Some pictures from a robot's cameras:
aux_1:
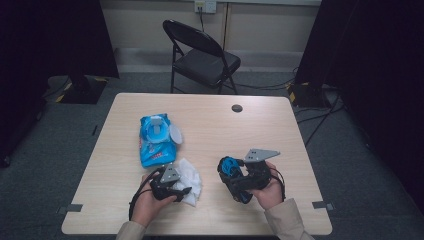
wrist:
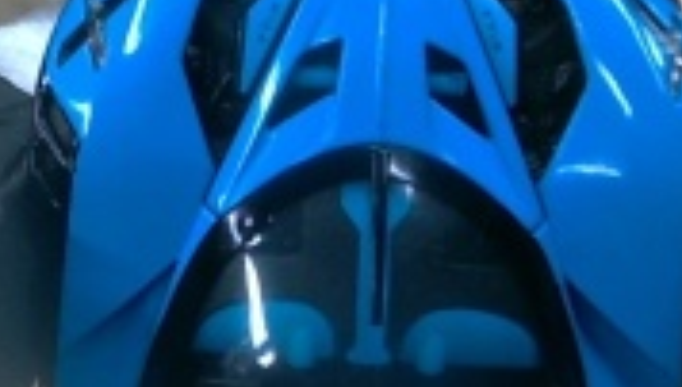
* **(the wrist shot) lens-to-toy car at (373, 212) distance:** 3 inches.
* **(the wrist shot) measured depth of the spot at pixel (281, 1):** 3 inches.
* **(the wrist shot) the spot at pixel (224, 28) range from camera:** 3 inches.
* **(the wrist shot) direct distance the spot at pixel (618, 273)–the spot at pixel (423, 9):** 1 inch.
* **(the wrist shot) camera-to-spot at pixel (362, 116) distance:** 3 inches.
